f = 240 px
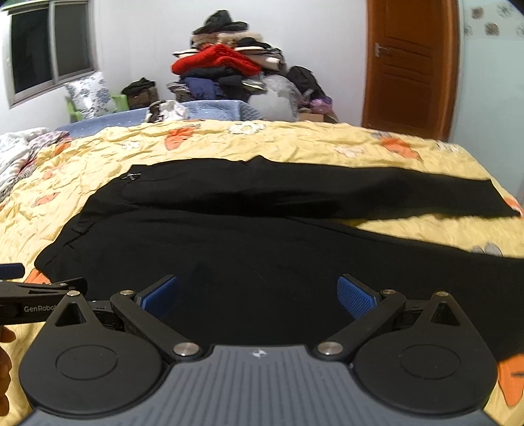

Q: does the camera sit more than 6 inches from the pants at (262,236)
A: yes
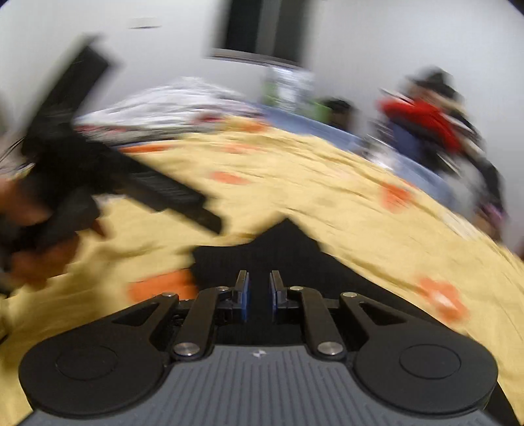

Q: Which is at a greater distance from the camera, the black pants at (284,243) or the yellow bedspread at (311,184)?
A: the yellow bedspread
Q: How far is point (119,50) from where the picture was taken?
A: 52.3 inches
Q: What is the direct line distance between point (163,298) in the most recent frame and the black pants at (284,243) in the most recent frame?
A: 8.7 inches
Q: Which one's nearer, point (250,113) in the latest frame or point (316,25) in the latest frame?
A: point (250,113) in the latest frame
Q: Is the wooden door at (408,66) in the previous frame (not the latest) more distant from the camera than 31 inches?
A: yes
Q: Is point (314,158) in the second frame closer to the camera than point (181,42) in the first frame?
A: yes
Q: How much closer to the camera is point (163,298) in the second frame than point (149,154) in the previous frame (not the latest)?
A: 17.9 inches
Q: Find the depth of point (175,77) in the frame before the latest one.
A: 91.8 inches
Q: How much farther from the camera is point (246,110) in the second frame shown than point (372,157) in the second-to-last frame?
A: 26.5 inches
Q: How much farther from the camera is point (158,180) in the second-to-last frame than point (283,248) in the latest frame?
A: 3.9 inches
